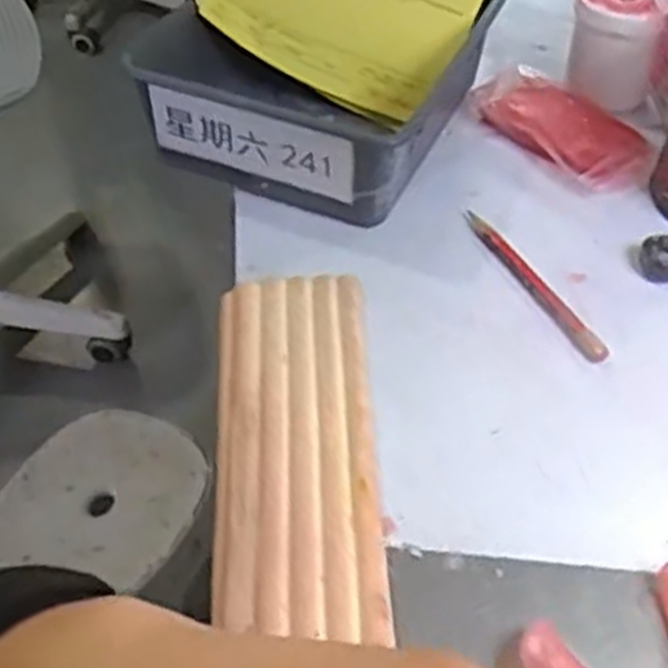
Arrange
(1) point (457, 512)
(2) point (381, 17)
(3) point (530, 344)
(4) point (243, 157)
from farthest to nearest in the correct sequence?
(2) point (381, 17) > (4) point (243, 157) > (3) point (530, 344) > (1) point (457, 512)

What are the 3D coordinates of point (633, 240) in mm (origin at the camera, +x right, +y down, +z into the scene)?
(155, -48, 476)

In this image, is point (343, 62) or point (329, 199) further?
point (343, 62)

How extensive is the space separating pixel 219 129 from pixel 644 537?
0.271 m

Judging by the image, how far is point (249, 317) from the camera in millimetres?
428

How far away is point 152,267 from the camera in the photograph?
1.661 m

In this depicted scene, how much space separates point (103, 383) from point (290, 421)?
119.7 centimetres

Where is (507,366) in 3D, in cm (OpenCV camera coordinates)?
(7.7, 1.4, 41.8)

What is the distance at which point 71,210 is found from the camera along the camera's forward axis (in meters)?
1.666

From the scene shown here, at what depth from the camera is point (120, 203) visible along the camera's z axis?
5.491 feet

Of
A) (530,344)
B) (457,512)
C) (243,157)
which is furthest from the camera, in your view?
(243,157)

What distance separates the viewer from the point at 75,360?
1.533m

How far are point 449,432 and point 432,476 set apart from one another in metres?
0.024

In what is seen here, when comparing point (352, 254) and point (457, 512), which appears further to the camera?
point (352, 254)

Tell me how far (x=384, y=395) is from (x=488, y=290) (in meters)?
0.081

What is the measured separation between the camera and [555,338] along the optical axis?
0.428 m

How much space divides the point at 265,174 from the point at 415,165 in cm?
8.6

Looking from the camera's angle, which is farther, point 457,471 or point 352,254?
point 352,254

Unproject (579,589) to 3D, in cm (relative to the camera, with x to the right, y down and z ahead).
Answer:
(8.8, 9.1, 34.4)

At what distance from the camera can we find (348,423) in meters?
0.387

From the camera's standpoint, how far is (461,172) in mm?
511

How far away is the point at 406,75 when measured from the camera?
52.8cm

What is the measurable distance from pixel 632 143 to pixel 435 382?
0.673 ft
